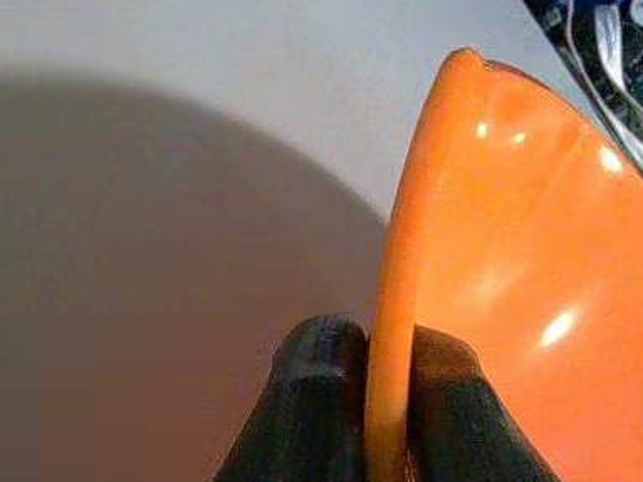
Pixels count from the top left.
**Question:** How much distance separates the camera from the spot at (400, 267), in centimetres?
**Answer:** around 8 cm

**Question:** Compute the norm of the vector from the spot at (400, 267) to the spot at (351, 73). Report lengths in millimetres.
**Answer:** around 178 mm

